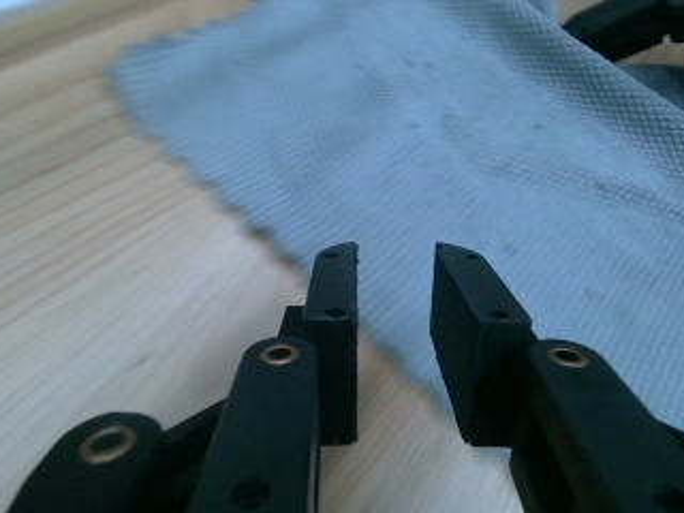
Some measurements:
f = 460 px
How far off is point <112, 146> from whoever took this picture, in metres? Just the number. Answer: 0.15
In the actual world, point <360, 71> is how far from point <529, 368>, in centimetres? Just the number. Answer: 16
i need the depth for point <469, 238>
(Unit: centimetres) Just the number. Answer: 16
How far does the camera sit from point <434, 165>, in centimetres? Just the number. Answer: 17
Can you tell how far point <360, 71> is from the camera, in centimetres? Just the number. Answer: 19
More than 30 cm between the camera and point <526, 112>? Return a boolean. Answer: False
